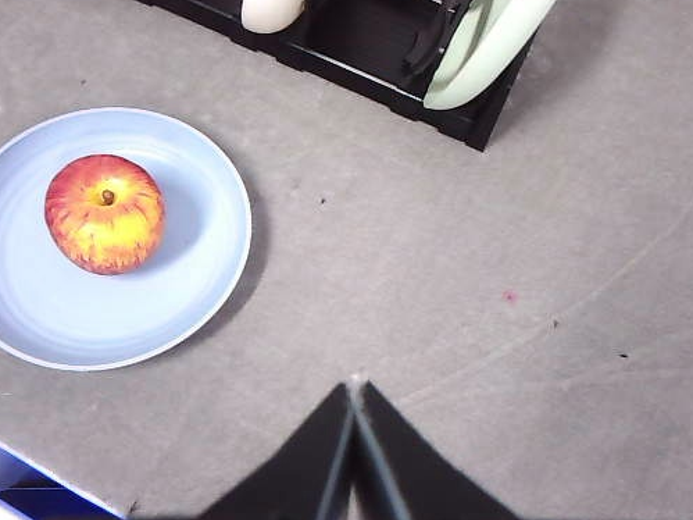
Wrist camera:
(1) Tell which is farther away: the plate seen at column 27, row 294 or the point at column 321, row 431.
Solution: The plate seen at column 27, row 294.
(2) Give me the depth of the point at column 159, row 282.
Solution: 17.7 in.
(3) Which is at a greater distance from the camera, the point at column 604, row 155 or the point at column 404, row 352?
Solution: The point at column 604, row 155.
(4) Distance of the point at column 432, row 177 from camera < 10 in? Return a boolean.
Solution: False
